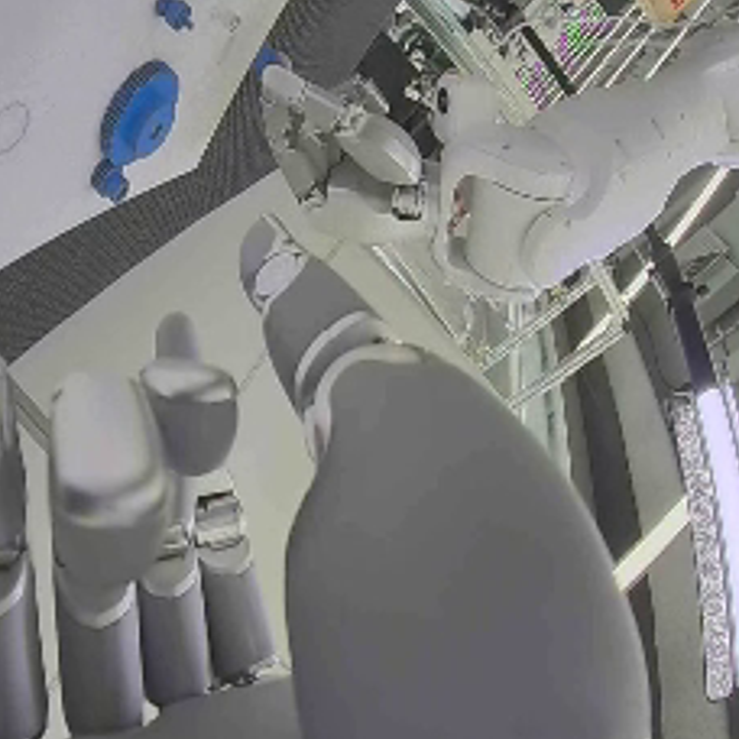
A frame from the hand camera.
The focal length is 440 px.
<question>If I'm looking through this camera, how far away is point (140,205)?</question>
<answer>About 35.0 cm</answer>
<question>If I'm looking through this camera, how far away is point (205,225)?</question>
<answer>About 61.7 cm</answer>
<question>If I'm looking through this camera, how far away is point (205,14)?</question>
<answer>About 23.4 cm</answer>
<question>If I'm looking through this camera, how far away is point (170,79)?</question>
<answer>About 23.5 cm</answer>
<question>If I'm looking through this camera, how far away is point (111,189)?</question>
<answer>About 24.5 cm</answer>
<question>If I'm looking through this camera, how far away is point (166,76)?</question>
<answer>About 23.1 cm</answer>
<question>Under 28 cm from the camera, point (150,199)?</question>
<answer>No</answer>
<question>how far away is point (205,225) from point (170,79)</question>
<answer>About 40.3 cm</answer>
